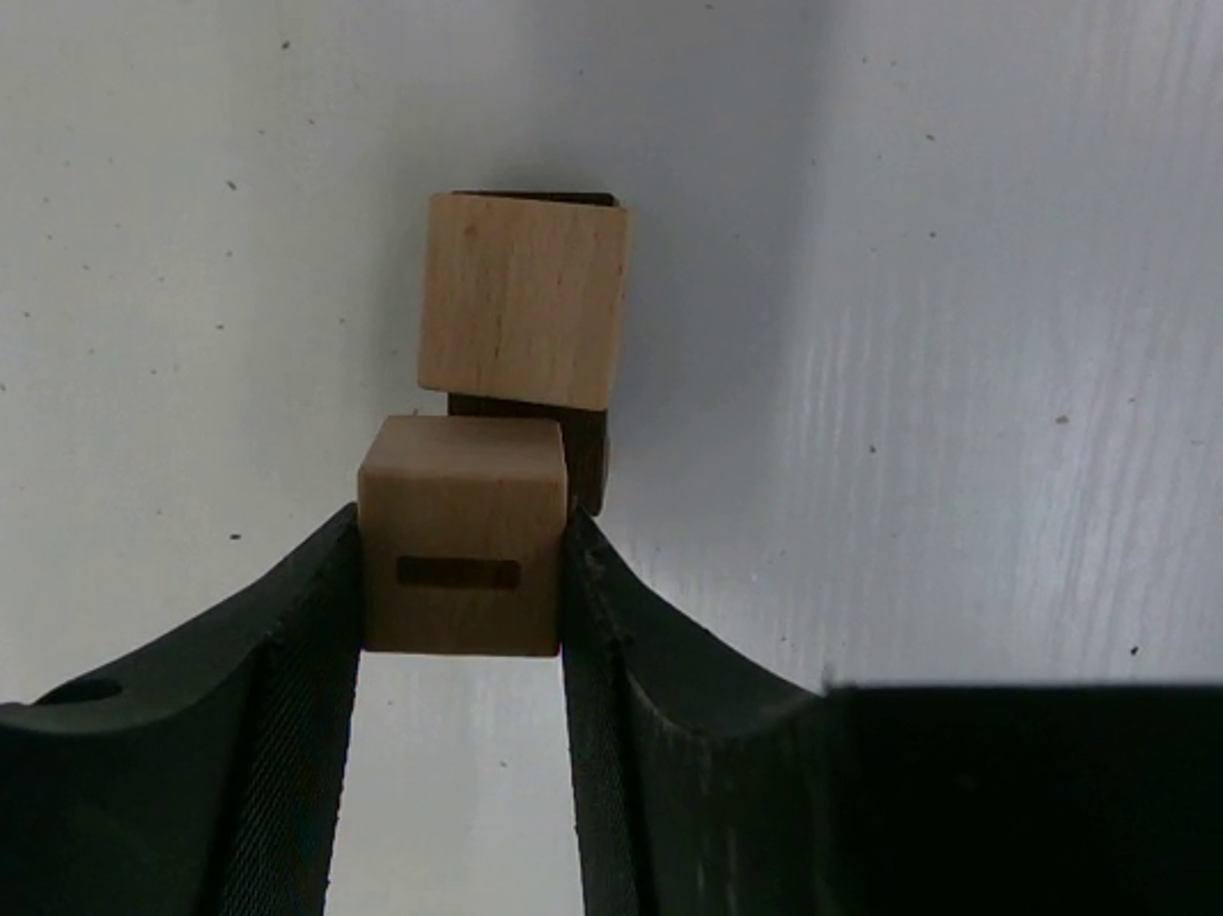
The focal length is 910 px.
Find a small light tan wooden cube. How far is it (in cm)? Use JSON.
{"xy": [464, 494], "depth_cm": 13.0}
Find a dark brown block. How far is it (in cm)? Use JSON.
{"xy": [586, 471], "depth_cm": 16.6}
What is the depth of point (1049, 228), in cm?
17.3
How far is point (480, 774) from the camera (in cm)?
21.9
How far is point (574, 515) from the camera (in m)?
0.139
